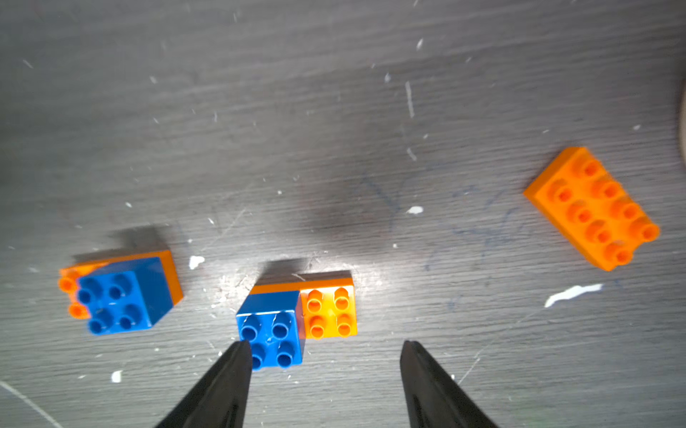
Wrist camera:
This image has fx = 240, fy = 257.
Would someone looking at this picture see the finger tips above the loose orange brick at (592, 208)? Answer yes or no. no
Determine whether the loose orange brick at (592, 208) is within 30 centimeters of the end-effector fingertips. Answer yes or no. yes
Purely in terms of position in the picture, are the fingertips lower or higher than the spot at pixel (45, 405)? higher
